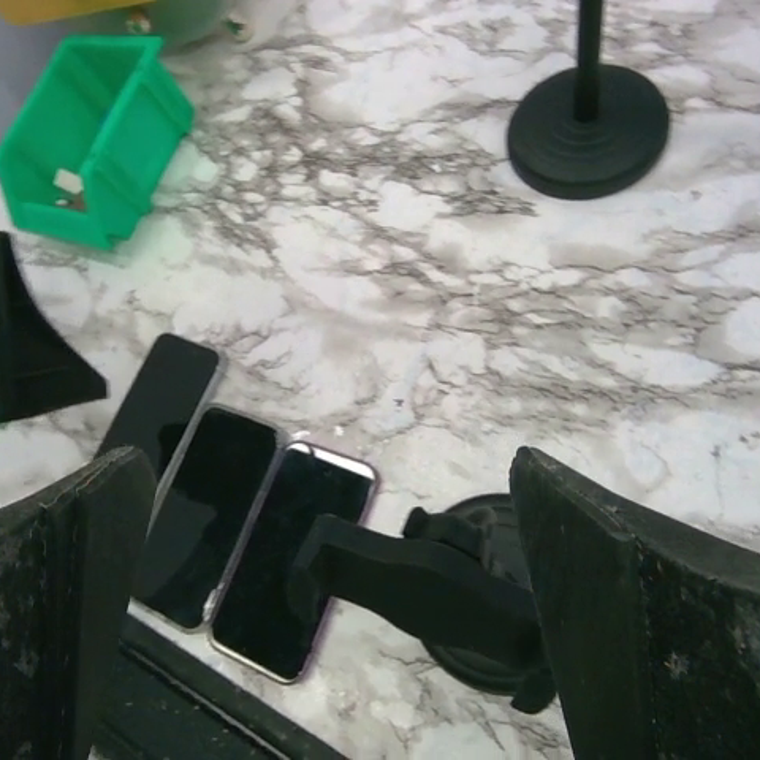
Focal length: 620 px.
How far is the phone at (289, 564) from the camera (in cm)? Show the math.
Actual span ~ 14.3 cm
Edges: (250, 665), (332, 454)
Apparent span = sqrt((332 - 250)**2 + (665 - 454)**2) = 226 px
Depth = focal length * actual span / apparent span = 620 * 14.3 / 226 = 39.2 cm
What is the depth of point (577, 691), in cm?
10.6
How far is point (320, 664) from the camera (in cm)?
38.2
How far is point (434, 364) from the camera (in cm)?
42.9
